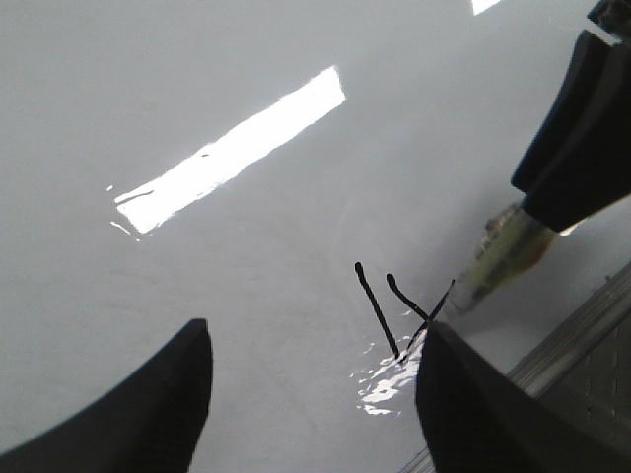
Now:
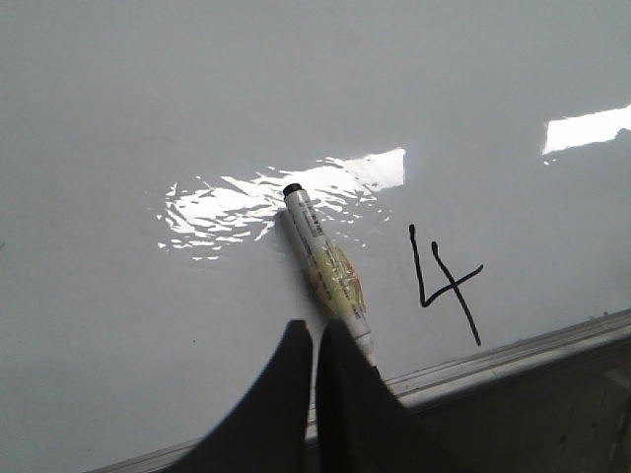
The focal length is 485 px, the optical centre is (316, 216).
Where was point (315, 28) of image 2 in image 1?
[150, 44]
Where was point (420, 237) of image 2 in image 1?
[372, 276]
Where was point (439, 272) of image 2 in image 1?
[407, 312]
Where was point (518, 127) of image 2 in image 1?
[442, 81]
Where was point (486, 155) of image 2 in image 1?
[416, 133]
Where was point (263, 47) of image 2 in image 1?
[89, 99]
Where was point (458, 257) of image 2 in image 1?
[424, 282]
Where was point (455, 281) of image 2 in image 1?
[429, 314]
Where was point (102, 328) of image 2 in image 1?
out of view
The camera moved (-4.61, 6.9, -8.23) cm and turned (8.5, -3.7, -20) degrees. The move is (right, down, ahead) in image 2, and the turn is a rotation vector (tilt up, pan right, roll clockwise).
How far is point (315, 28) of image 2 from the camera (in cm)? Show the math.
In image 1: (150, 44)
Lens distortion: small
Corrected for the turn = (150, 44) rotated by (-8.5, 3.7, 20) degrees = (243, 85)
Parallax in x = 243 - 315 = -72 px
Pixels from centre = 243 - 316 = -73 px
Depth = (focal length * move right - pixels from centre * move ahead) / parallax = (485 * (-4.61) - (-73) * (-8.23)) / (-72) = (-2235.85 - 600.79) / (-72) = -2836.64 / (-72) = 39.4 cm
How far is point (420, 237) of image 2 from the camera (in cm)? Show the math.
In image 1: (372, 276)
Lens distortion: small
Corrected for the turn = (372, 276) rotated by (-8.5, 3.7, 20) degrees = (368, 372)
Parallax in y = 372 - 237 = 135 px
Pixels from centre = 372 - 216 = 156 px
Depth = (focal length * move down - pixels from centre * move ahead) / parallax = (485 * 6.9 - 156 * (-8.23)) / 135 = (3346.5 - (-1283.88)) / 135 = 4630.38 / 135 = 34.3 cm
